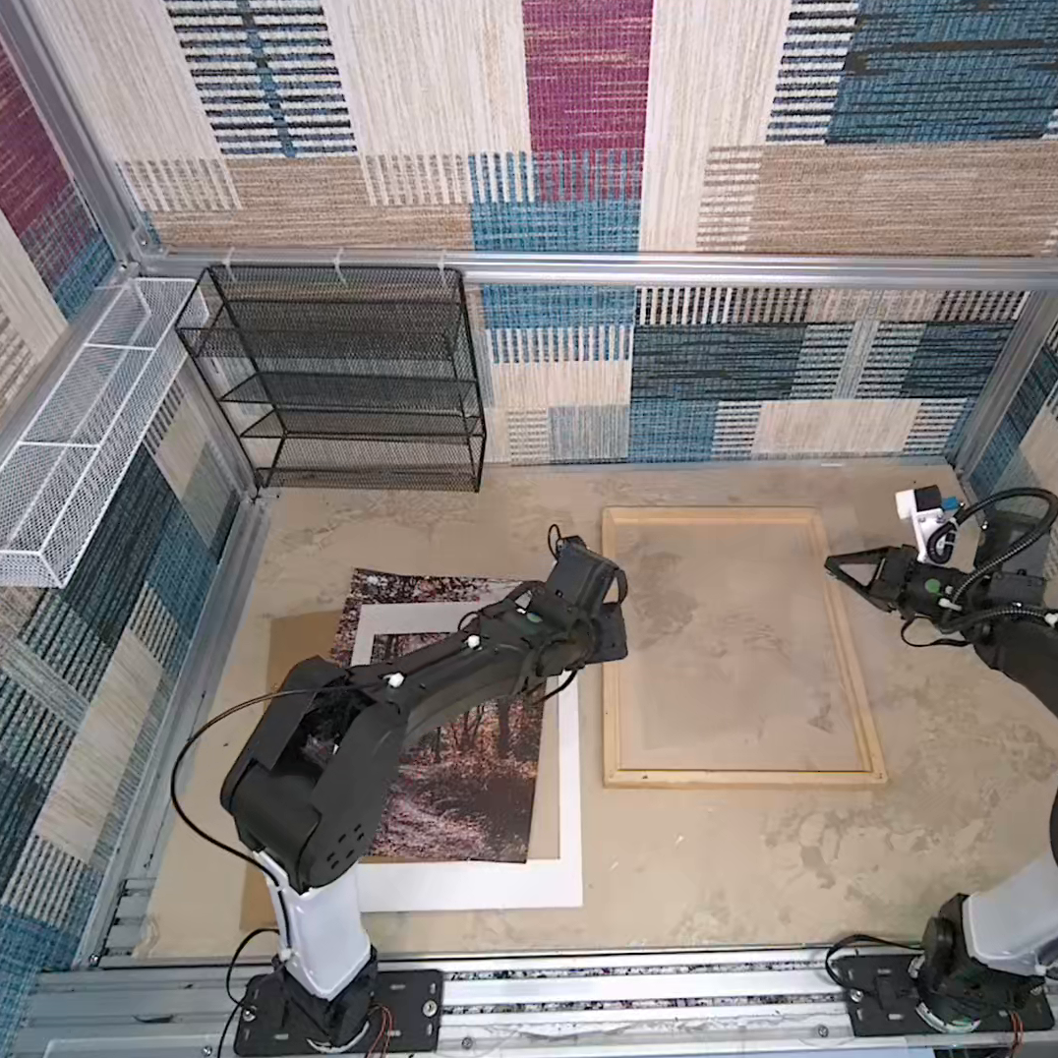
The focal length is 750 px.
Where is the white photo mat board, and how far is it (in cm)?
(551, 875), 83.4 cm
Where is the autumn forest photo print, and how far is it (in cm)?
(479, 804), 88.4 cm
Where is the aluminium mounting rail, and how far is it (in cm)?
(543, 1038), 73.9 cm
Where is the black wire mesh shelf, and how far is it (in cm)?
(333, 378), 112.7 cm
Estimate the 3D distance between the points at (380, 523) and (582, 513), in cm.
31.9
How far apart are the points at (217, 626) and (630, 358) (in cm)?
72.2
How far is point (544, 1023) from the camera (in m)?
0.748
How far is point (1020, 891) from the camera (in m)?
0.589
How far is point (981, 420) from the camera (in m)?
1.192
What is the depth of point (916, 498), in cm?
84.7
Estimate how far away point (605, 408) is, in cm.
118.9
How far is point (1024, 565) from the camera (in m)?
0.725
